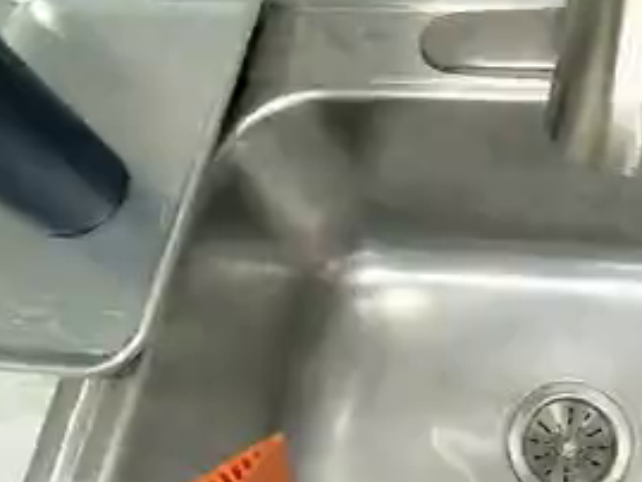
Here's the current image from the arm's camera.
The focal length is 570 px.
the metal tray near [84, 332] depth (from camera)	40.4 cm.
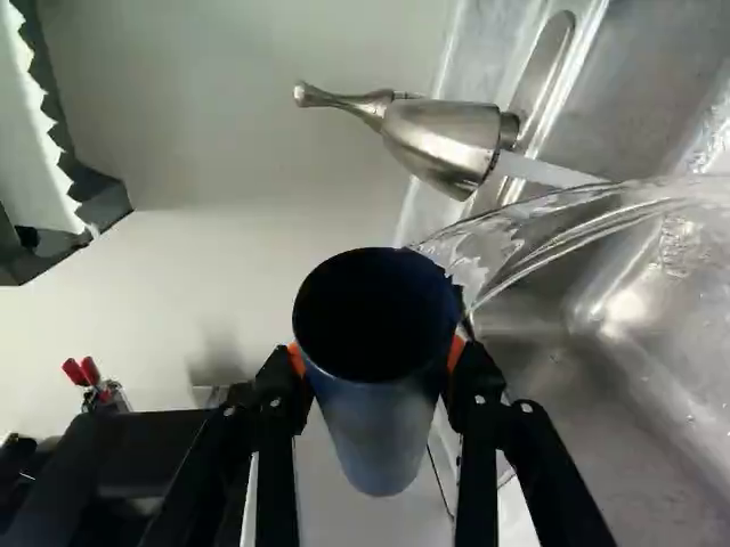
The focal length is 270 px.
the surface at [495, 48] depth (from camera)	35.6 cm.
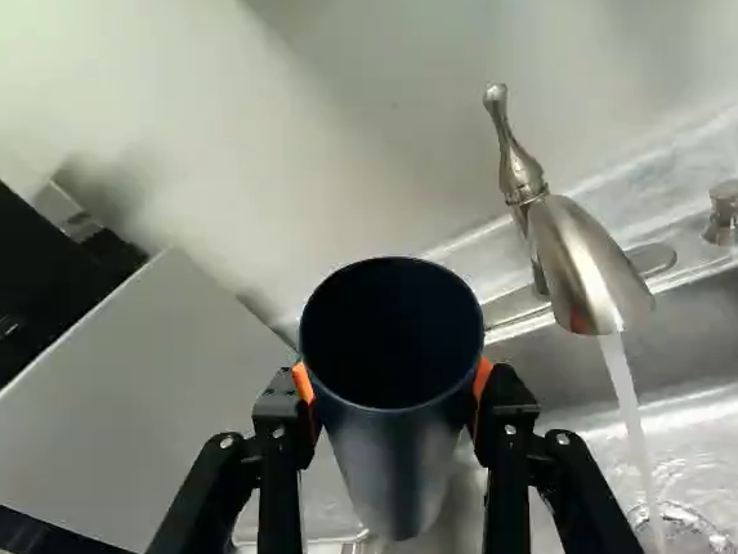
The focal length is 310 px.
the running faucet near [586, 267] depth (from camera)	17.1 cm.
